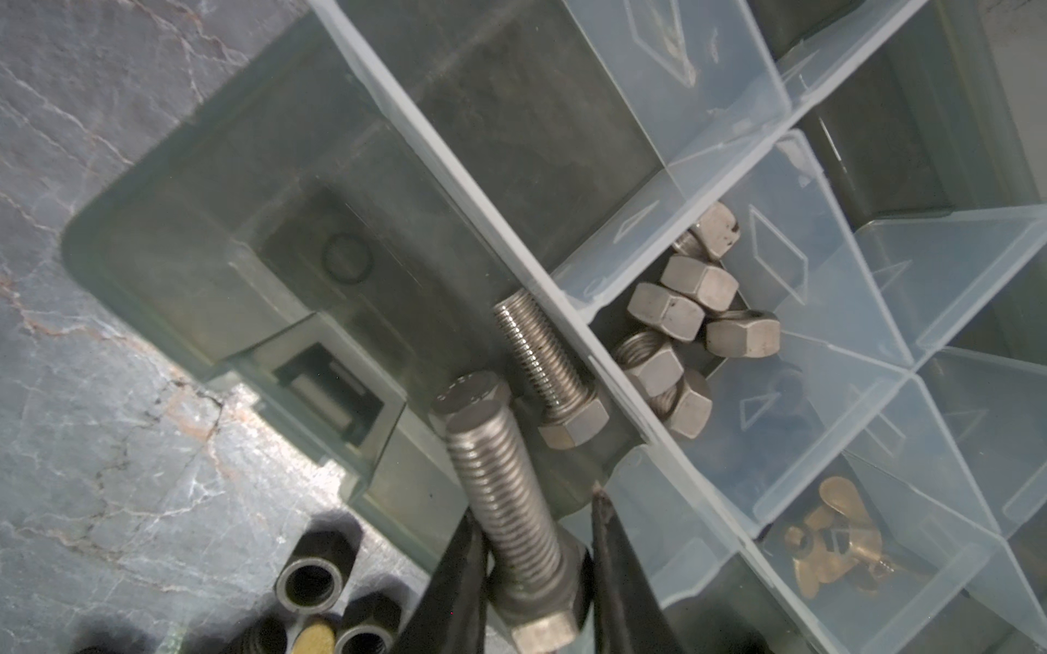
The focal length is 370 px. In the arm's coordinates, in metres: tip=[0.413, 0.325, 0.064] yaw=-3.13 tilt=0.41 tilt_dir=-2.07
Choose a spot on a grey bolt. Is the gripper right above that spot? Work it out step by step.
Grey bolt: pixel (576, 418)
Where the gripper would land: (549, 531)
Offset right in the image ≈ 0.014 m
Offset up in the image ≈ 0.019 m
Image right, in the arm's axes = (cos(yaw), sin(yaw)) = (cos(-3.13), sin(-3.13)) = (-1.000, -0.012)
Image up, in the arm's axes = (-sin(yaw), cos(yaw)) = (0.012, -1.000)
Move = offset right × image right + offset up × image up = 0.014 × (-1.000, -0.012) + 0.019 × (0.012, -1.000) = (-0.014, -0.019) m
Target = tip + move = (0.413, 0.325) + (-0.014, -0.019) = (0.399, 0.306) m
Distance to move = √((-0.014)² + (-0.019)²) = 0.024 m
Lined up (within 0.02 m)? 0.024 ≥ 0.02, so no
